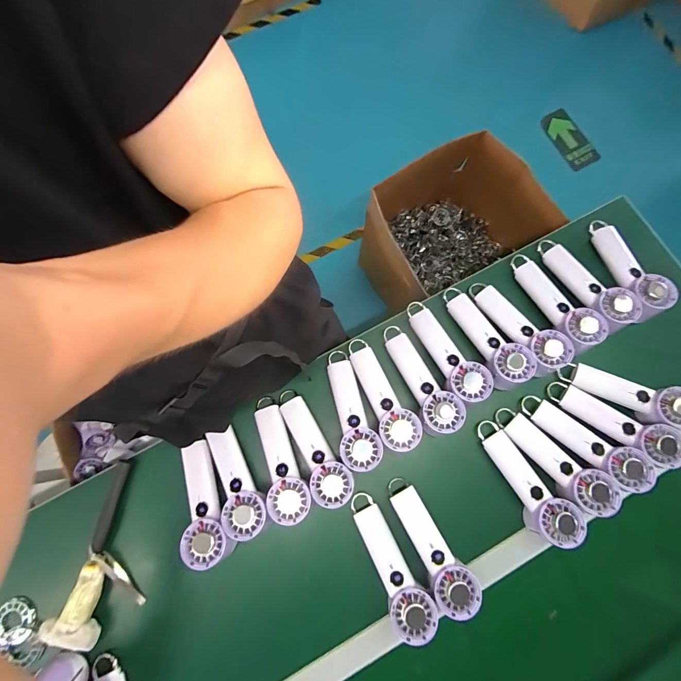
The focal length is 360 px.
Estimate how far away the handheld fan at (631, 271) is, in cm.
63.4
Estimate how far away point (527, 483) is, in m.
0.538
